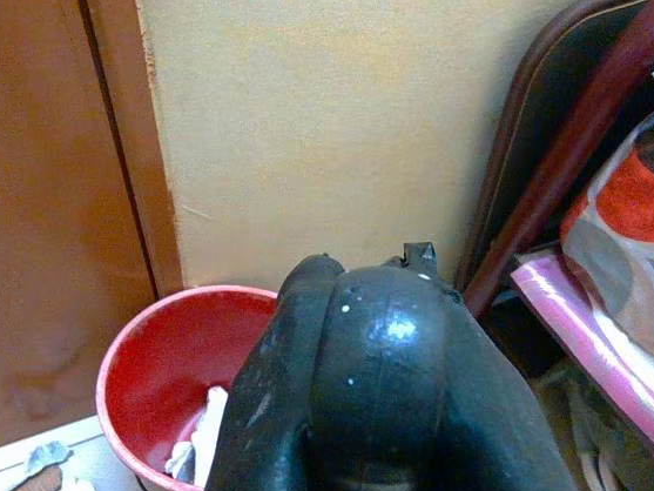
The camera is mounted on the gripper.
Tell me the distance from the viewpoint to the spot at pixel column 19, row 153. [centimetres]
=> 43.6
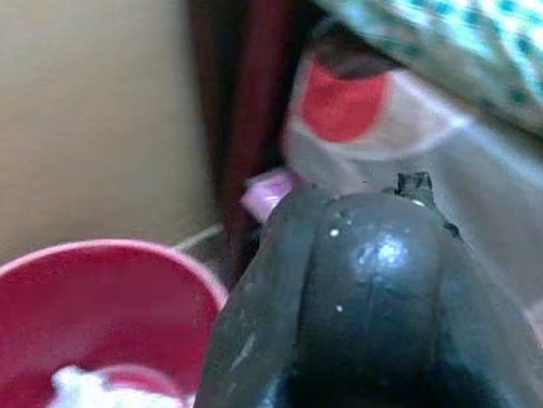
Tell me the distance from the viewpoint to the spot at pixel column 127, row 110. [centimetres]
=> 65.3
